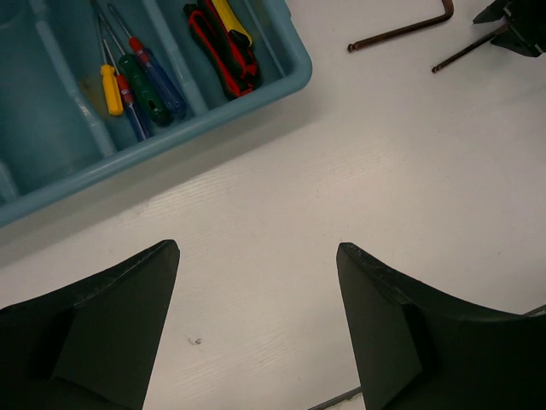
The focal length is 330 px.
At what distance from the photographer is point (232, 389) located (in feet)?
1.42

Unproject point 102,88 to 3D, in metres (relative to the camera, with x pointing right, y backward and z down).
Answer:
(-0.214, -0.424, -0.156)

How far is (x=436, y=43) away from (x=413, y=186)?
8.56 inches

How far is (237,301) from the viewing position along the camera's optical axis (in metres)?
0.44

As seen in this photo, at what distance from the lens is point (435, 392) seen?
2.66 inches

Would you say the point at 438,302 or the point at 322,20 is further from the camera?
the point at 322,20

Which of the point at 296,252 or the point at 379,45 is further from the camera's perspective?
the point at 379,45

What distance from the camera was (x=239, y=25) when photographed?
1.403ft

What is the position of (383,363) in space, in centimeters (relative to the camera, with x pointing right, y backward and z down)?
(3.2, -9.2, 4.3)

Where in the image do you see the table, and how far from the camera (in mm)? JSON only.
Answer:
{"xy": [341, 188], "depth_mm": 462}

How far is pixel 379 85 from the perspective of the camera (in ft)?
1.56

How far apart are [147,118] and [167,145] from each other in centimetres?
9.6

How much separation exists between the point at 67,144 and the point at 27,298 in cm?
20.3

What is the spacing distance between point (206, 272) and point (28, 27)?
389 millimetres

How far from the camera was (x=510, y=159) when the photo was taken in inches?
19.03

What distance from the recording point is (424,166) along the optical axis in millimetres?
473

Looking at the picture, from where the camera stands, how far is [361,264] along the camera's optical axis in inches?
4.48

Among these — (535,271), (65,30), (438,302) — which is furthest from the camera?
(535,271)
